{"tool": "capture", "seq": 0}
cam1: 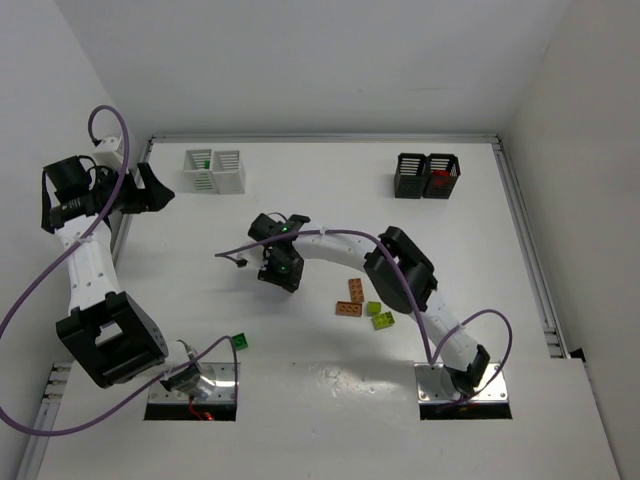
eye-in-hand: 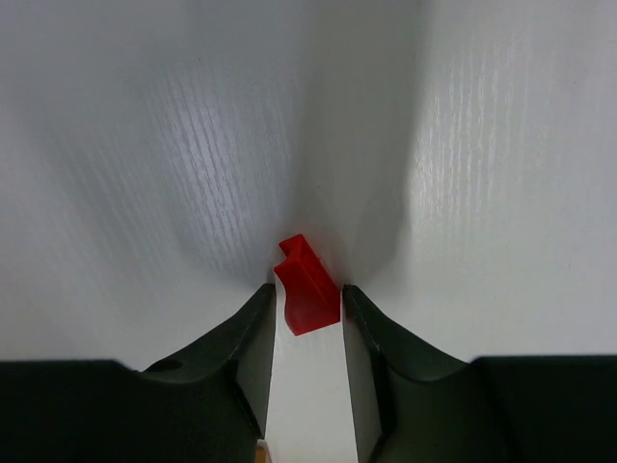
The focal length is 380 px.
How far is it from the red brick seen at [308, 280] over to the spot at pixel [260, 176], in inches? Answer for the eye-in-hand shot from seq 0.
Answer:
1.5
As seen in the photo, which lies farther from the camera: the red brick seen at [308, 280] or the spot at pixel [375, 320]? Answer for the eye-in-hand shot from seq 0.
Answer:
red brick seen at [308, 280]
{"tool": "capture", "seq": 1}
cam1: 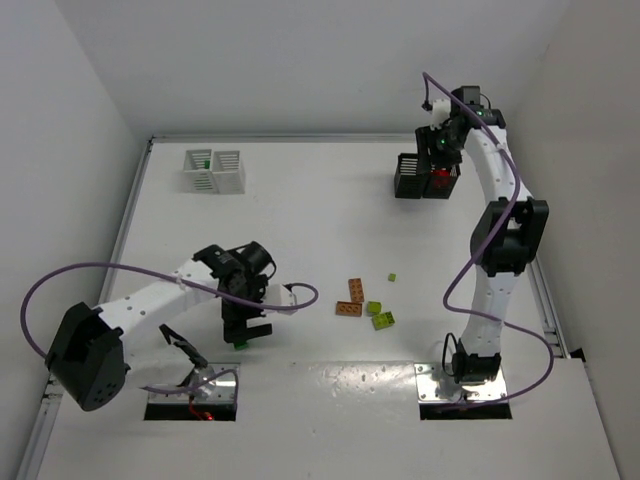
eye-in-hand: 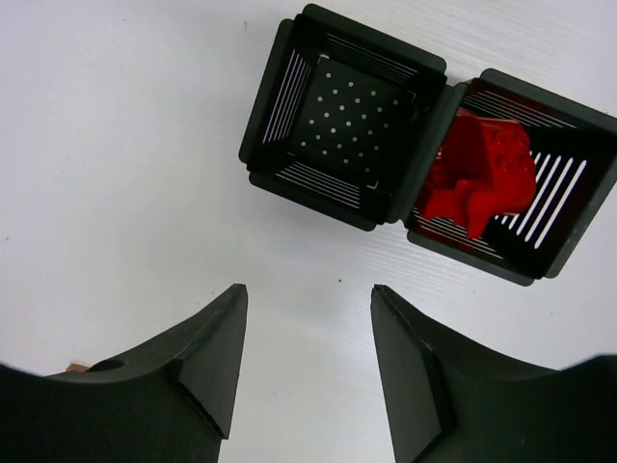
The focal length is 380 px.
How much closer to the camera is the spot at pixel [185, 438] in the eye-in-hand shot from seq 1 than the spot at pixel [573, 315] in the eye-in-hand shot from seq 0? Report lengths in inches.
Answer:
3.0
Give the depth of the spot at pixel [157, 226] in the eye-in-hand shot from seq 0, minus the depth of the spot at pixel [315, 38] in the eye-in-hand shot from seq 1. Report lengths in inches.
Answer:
-2.8
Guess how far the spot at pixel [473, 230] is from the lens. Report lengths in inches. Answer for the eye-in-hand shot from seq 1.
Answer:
8.5
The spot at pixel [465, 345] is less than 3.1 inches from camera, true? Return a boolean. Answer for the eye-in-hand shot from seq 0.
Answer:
False
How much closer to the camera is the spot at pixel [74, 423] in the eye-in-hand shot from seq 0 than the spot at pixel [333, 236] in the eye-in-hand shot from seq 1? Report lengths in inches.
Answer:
10.8
